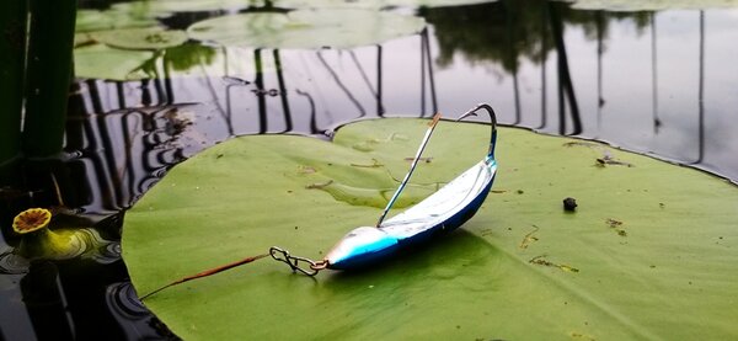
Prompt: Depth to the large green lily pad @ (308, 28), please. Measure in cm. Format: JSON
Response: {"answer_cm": 91.3}

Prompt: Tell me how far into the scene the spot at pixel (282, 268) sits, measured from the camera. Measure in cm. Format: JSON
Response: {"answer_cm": 39.4}

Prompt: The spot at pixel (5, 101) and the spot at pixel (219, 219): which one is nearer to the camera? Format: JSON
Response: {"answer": "spot at pixel (219, 219)"}

